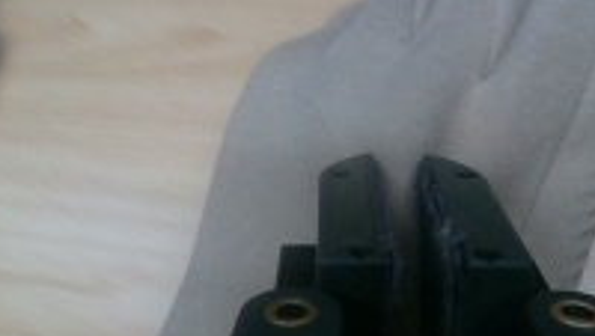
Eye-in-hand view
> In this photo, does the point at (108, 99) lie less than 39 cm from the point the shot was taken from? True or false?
True
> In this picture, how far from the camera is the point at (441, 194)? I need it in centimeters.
Roughly 9.3 cm
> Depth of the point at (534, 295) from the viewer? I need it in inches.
Roughly 2.9 in
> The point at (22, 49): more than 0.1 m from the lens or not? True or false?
True
